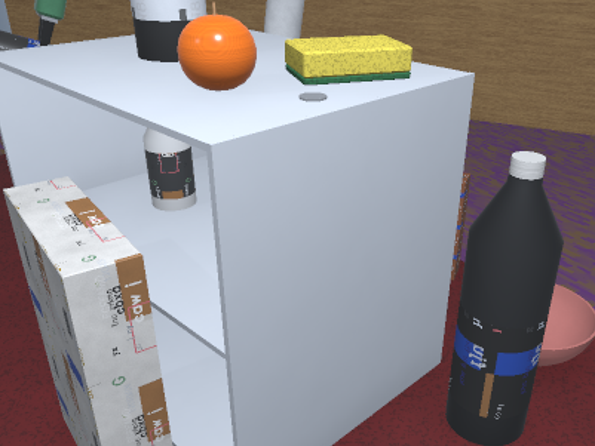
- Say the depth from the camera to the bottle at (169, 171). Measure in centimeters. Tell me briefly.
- The depth at the bottle at (169, 171) is 73.6 centimetres.
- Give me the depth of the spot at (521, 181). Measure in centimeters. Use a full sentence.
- The spot at (521, 181) appears at a camera distance of 54.3 centimetres.
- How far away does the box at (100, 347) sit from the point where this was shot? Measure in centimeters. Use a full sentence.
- Looking through the camera, the box at (100, 347) is about 47.5 centimetres away.
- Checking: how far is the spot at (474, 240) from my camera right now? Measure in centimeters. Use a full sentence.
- Relative to the camera, the spot at (474, 240) sits at a depth of 57.2 centimetres.
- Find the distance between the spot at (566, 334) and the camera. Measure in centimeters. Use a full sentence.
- In this image, the depth of the spot at (566, 334) is roughly 79.6 centimetres.
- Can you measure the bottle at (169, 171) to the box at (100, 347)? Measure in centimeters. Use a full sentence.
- The actual distance between the bottle at (169, 171) and the box at (100, 347) is close to 30.3 centimetres.
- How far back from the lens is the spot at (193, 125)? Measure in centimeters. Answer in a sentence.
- The distance between the camera and the spot at (193, 125) comes out to 46.4 centimetres.
